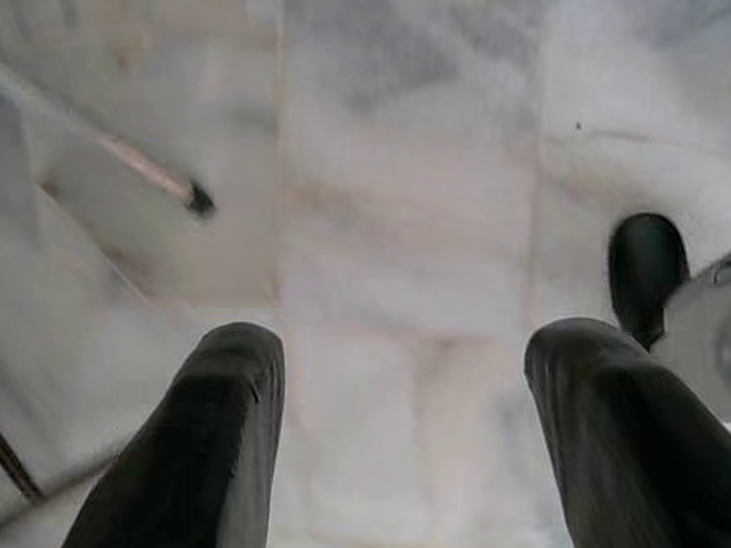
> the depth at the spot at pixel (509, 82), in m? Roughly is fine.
0.61m
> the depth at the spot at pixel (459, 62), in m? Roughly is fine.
0.61m
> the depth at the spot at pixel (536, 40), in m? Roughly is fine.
0.60m
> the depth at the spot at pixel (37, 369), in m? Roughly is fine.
0.81m
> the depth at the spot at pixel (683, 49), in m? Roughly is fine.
0.58m
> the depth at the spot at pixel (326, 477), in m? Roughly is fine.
0.70m
